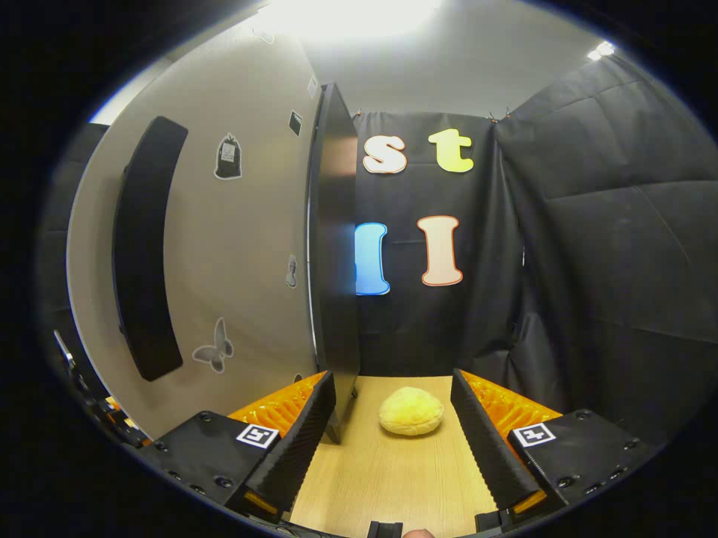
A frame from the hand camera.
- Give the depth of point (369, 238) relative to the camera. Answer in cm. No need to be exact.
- 84 cm.
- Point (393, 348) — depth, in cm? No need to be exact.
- 86 cm.
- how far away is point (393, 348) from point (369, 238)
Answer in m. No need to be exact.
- 0.47 m.
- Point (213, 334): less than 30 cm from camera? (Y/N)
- Y.
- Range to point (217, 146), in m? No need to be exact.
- 0.15 m.
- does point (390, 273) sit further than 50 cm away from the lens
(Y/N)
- Y.
